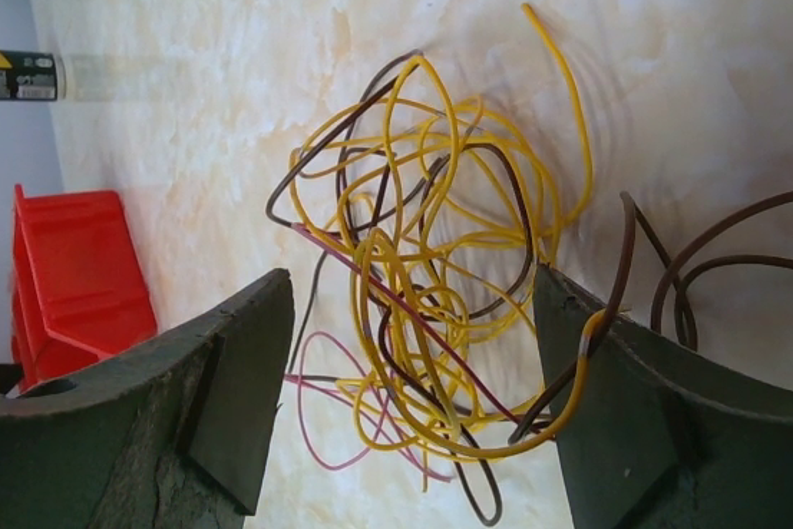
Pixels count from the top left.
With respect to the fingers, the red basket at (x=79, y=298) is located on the left.
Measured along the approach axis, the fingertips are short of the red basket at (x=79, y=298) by 152 mm.
